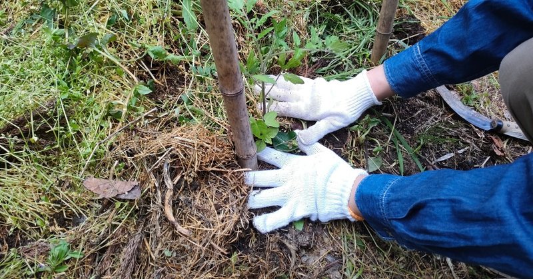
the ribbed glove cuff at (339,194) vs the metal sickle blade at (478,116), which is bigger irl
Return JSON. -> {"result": "metal sickle blade"}
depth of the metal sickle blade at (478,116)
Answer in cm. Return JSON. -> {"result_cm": 97.3}
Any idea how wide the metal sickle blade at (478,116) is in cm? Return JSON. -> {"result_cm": 2.5}
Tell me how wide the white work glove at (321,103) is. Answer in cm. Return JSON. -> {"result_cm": 10.2}
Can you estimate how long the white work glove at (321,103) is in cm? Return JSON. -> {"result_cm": 20.9}
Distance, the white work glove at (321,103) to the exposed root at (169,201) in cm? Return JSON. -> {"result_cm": 30.8}
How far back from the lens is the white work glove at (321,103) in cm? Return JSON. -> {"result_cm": 89.5}
